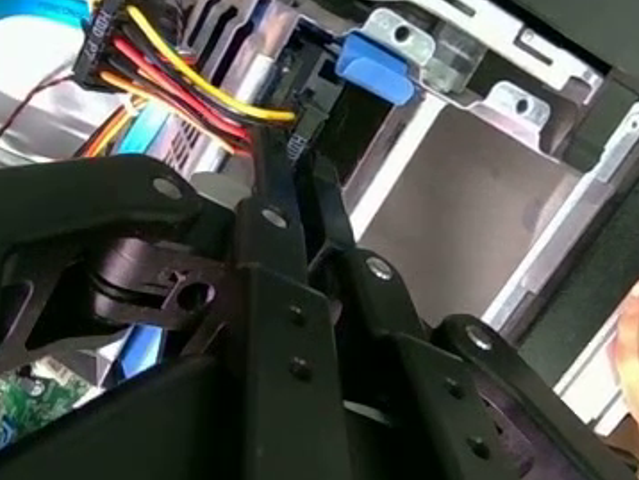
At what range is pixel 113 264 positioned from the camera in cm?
10.4

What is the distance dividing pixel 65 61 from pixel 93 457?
25.0 cm

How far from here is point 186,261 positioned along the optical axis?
0.11m

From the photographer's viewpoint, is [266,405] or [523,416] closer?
[266,405]

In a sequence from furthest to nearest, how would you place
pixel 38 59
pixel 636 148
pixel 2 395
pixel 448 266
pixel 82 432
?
pixel 2 395
pixel 38 59
pixel 448 266
pixel 636 148
pixel 82 432

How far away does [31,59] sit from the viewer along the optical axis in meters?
0.28

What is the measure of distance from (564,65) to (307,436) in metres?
0.11

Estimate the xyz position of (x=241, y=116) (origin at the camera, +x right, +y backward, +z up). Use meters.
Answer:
(-0.017, -0.151, 0.027)

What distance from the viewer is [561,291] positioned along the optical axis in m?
0.18

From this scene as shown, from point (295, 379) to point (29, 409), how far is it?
0.954ft

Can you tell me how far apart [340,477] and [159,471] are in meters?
0.02

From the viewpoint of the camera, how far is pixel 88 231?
9.3 cm

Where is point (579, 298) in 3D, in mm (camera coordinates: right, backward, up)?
(62, -180, -14)

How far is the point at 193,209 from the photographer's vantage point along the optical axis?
113mm

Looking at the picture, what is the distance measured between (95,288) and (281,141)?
0.06 metres

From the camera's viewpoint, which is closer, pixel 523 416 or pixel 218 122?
pixel 523 416

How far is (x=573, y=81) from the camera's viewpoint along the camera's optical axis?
161 mm

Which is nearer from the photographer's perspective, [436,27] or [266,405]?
[266,405]

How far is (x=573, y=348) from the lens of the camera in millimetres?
186

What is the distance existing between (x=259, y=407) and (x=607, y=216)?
125 mm

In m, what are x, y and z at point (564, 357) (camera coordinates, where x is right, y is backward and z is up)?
(0.061, -0.187, -0.030)

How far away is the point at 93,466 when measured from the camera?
0.07 metres

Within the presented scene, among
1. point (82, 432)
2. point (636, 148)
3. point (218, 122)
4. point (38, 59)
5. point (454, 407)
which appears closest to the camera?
point (82, 432)
